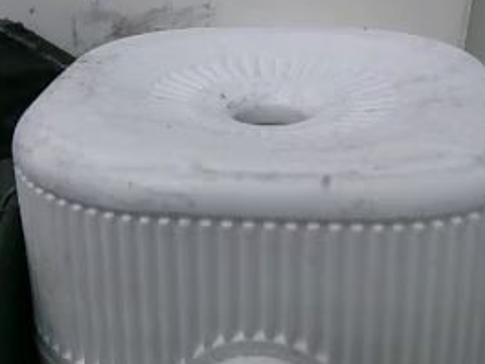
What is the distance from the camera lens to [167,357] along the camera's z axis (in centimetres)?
6.9

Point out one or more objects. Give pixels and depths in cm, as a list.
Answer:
- mosquito repellent heater [274,202]: 6.2 cm

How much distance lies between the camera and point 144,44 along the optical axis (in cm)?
9.8

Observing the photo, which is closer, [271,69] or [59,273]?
[59,273]

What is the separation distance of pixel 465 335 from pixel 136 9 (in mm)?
72

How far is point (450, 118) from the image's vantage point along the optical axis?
74 millimetres

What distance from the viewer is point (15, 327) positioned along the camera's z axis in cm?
7.5

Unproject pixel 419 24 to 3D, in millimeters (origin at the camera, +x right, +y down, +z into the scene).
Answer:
(28, -25, 113)

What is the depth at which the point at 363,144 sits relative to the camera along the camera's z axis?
0.068 meters

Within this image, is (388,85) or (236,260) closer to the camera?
(236,260)

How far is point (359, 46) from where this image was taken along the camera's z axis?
9.7 centimetres

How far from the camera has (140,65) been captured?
0.094 meters

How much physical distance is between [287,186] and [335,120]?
1.6 centimetres

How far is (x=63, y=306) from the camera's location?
0.235ft

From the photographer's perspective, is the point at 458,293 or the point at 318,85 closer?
the point at 458,293

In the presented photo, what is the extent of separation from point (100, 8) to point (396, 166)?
0.224 ft

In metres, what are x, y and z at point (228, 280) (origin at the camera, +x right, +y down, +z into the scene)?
(-0.001, 0.009, 0.064)

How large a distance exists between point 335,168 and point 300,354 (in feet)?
0.055
